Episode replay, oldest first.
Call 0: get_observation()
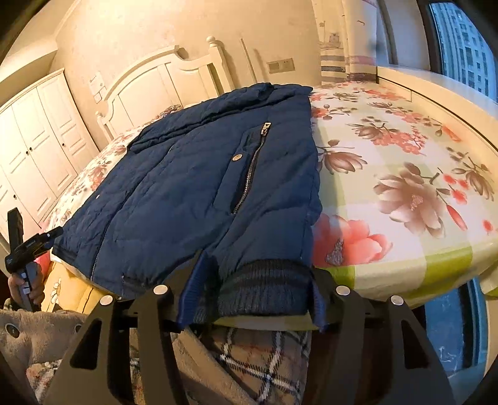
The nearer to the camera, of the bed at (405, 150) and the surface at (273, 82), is the bed at (405, 150).
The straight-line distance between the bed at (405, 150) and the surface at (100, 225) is 43.9 cm.
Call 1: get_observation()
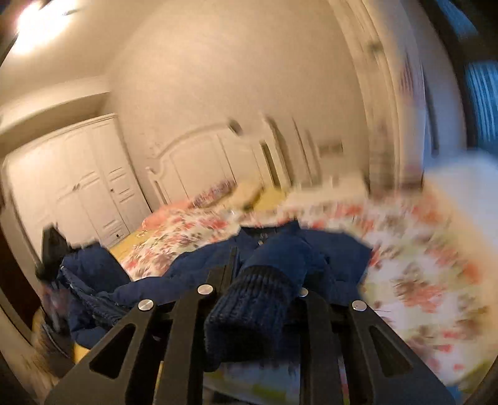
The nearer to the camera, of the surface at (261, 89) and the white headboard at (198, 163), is the surface at (261, 89).
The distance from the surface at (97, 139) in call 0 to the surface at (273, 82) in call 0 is 219.0 cm.
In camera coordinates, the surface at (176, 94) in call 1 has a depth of 146.9 cm.
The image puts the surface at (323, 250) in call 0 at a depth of 13.0 cm.
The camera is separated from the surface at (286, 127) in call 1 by 128.4 cm.
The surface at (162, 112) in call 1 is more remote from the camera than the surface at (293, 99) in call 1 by 45.6 cm.
